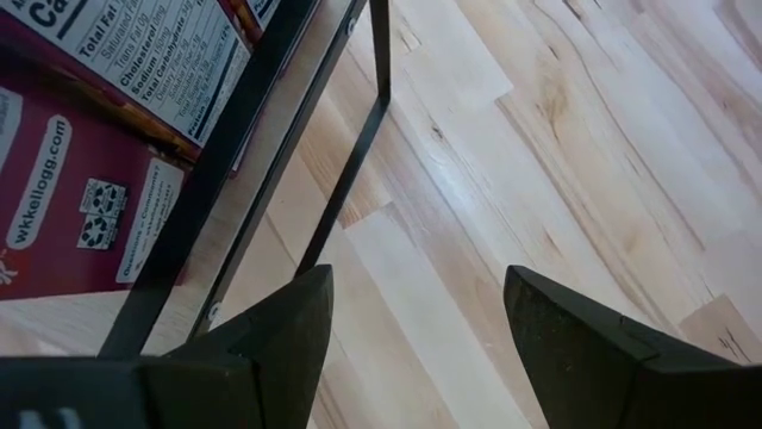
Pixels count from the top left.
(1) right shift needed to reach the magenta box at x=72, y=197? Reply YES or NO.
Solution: NO
